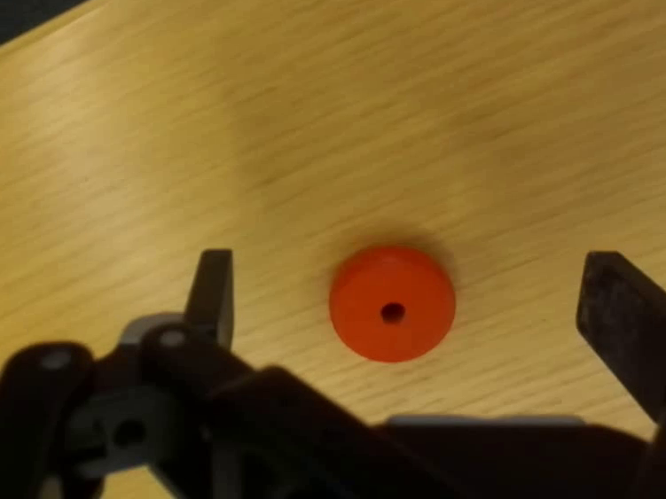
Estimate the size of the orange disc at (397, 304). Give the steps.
Real span ≈ 3.6 cm
Edges: (330, 304), (454, 304)
Span in pixels = 454 - 330 = 124 px
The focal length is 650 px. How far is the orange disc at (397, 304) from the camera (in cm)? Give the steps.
Depth = focal length · real span / span in pixels = 650 · 3.6 / 124 = 18.9 cm
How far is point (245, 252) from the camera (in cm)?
19.5
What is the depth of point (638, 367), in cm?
13.3
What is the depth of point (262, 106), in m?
0.178
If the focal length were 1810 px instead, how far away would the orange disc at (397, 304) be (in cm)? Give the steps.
Depth = focal length · real span / span in pixels = 1810 · 3.6 / 124 = 52.5 cm
